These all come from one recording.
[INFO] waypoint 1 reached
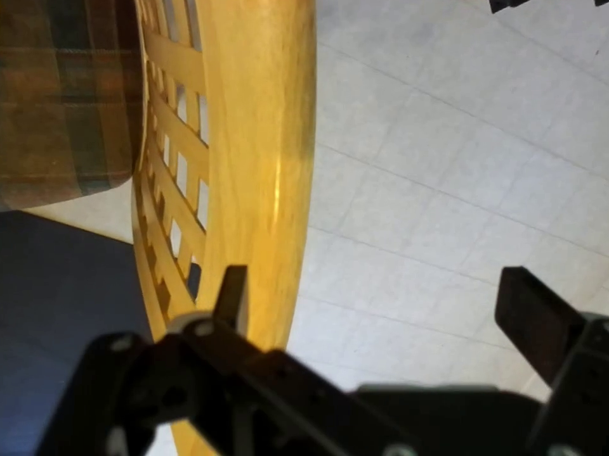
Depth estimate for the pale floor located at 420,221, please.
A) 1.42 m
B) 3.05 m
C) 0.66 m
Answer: A
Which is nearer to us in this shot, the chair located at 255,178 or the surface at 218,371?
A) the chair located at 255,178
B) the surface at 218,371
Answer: B
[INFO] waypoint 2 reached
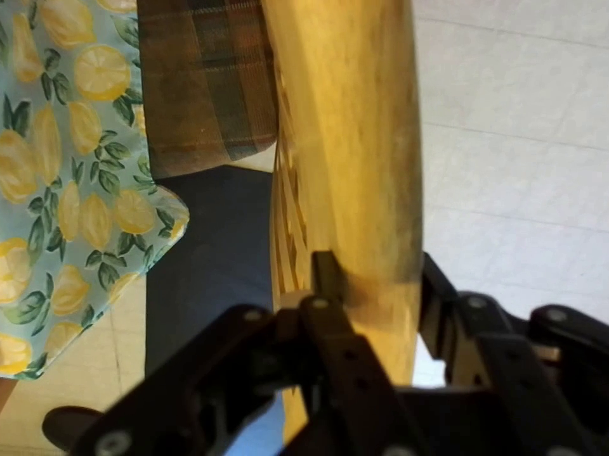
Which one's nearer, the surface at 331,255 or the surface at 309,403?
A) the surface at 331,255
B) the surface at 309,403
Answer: B
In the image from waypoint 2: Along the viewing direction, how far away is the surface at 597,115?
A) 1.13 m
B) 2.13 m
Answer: A
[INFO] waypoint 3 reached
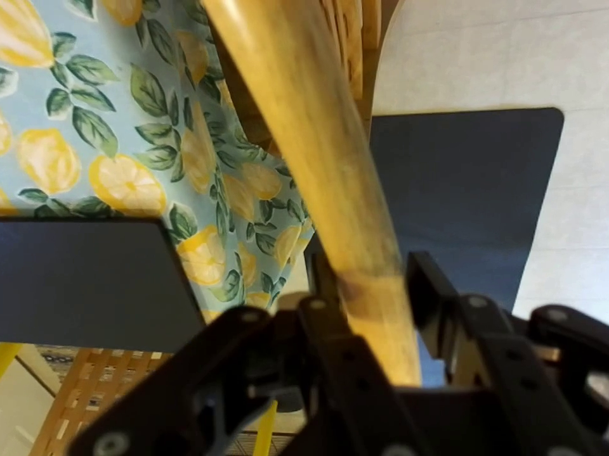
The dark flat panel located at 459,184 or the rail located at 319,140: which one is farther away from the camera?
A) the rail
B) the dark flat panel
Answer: B
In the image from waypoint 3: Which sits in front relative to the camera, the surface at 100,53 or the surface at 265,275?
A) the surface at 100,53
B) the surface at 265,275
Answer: A
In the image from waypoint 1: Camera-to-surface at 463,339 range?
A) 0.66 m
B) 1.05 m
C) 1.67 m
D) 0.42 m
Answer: C
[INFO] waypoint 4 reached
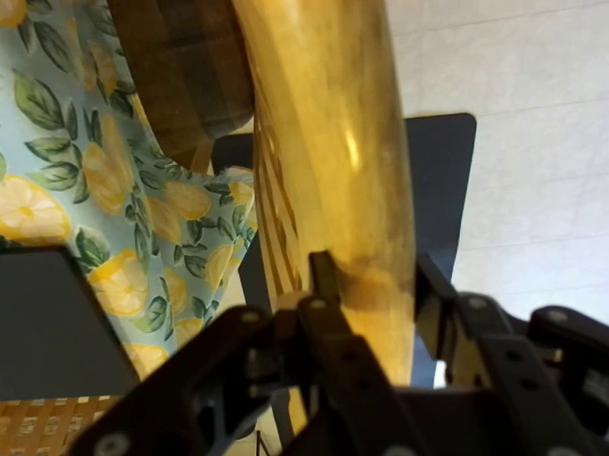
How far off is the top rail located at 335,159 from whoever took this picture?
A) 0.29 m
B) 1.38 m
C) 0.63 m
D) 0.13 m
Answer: D
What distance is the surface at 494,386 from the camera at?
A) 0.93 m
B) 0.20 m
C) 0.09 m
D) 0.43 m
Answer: C
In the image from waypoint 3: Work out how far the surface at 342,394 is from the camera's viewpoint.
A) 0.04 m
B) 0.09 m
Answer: B
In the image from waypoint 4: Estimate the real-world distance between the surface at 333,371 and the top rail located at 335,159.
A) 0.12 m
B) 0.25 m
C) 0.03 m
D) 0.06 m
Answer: D
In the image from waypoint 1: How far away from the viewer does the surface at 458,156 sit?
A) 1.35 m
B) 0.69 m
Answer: A
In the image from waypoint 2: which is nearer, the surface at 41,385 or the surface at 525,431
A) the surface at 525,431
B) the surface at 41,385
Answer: A
